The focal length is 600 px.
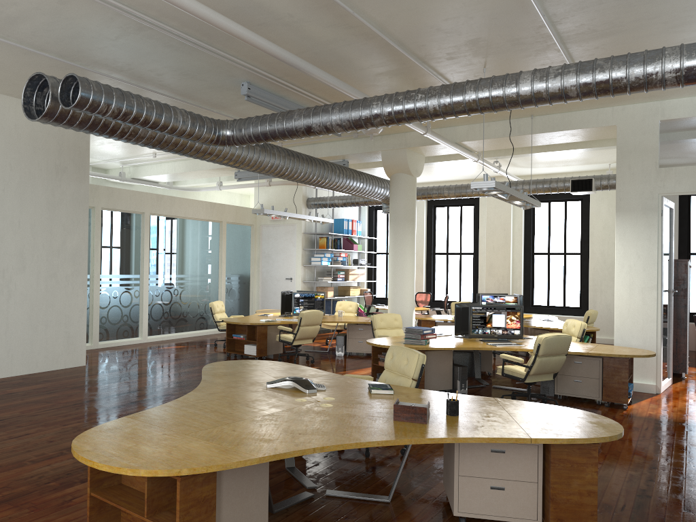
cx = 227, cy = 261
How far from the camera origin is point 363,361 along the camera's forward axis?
11797mm

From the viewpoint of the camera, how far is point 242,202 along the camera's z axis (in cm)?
2194

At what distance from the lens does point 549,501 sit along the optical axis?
13.3ft

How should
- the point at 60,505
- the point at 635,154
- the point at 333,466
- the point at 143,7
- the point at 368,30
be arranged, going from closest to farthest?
the point at 60,505 < the point at 333,466 < the point at 143,7 < the point at 368,30 < the point at 635,154

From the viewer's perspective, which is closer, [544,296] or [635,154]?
[635,154]

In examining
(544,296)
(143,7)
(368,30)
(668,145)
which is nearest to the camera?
(143,7)

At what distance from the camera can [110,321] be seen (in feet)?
43.7

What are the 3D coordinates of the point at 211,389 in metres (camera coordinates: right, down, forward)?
(-0.14, 1.12, 5.26)

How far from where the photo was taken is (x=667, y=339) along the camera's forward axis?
31.9 ft

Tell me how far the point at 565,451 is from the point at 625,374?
498cm

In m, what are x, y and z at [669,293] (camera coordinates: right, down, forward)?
(7.23, 0.53, 9.85)

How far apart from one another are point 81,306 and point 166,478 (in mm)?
7495

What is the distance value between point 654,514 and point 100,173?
13.2m

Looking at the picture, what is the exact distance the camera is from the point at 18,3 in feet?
20.0

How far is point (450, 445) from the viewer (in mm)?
4512

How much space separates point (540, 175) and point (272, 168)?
10295 millimetres

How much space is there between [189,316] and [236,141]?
833cm

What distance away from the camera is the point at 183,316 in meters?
15.2

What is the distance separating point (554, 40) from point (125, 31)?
4.86 meters

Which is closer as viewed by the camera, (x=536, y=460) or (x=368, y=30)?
(x=536, y=460)

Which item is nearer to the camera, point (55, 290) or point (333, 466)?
point (333, 466)

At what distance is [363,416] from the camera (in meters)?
4.39

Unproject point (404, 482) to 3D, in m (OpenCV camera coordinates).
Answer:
(1.51, 1.89, 5.14)
